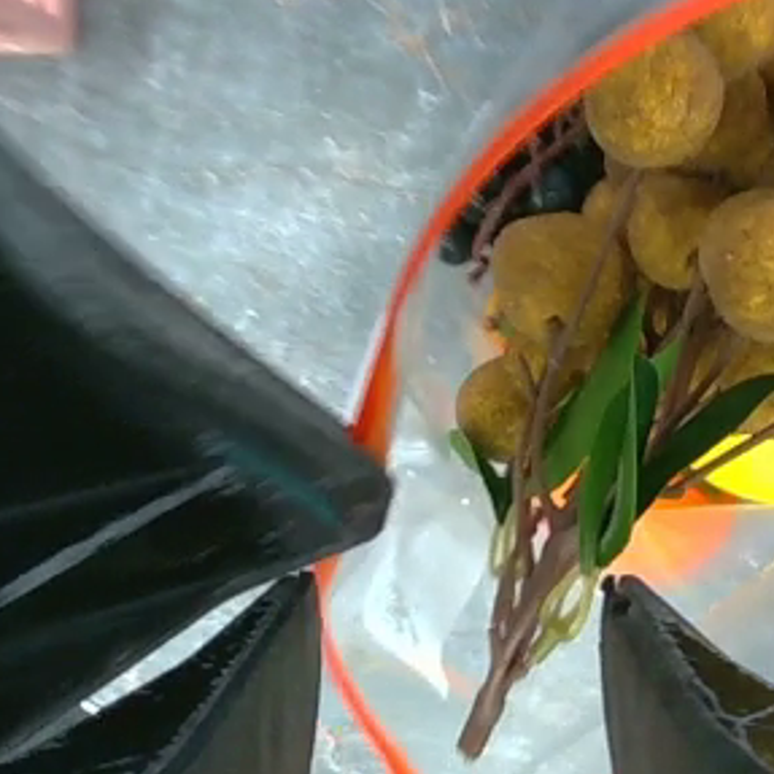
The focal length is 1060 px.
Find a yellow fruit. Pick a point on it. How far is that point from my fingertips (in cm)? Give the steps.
Where the fingertips would meet: at (458, 589), depth ≈ 14.9 cm
Yellow fruit: at (653, 109), depth ≈ 16.6 cm
Forward = object depth − fingertip depth = 16.6 − 14.9 = 1.7 cm
Right of the fingertips ≈ 3.1 cm
Down from the fingertips ≈ -7.4 cm
Straight-line distance = √(forward² + right² + down²) = √(1.7² + 3.1² + (-7.4)²) = 8.2 cm
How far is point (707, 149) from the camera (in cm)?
17.7
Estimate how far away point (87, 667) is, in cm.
12.6
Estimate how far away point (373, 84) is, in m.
0.380
